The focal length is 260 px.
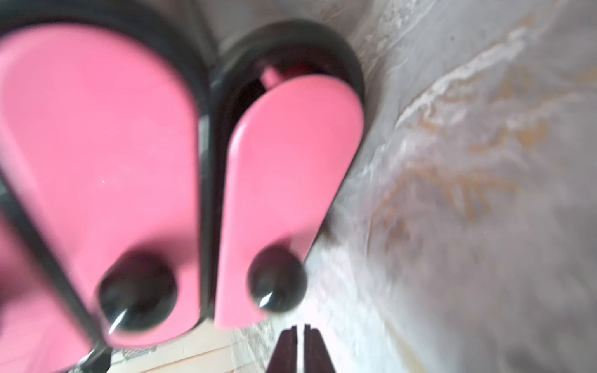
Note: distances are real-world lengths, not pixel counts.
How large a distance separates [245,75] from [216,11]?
0.118 ft

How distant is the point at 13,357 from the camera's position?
4.60 inches

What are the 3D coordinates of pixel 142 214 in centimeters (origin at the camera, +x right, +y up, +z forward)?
(-5.7, -1.0, 9.5)

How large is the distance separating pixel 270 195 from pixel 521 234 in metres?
0.081

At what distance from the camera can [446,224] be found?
0.269ft

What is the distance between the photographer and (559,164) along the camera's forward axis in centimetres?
5.6

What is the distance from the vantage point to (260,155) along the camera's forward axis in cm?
9.4

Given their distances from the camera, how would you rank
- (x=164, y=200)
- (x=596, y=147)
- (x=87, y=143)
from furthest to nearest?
(x=164, y=200), (x=87, y=143), (x=596, y=147)

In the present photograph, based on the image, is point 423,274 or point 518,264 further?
point 423,274

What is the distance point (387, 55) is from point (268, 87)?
5.0 cm

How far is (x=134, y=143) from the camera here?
0.078m

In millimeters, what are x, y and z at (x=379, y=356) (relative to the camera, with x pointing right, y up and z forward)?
(37, -73, 117)

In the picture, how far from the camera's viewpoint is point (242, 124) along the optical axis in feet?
0.279

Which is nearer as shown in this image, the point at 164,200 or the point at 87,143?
the point at 87,143

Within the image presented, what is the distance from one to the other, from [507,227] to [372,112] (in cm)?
6.2

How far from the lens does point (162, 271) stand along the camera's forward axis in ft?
0.356

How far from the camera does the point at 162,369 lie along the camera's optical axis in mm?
530

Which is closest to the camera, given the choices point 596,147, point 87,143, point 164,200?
point 596,147

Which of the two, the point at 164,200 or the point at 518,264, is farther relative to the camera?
the point at 164,200

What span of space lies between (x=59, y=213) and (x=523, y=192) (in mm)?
132

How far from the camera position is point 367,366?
127 mm

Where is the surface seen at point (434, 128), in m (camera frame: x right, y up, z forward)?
(0.044, 0.017, 0.084)

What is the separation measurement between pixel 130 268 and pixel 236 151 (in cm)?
6.2
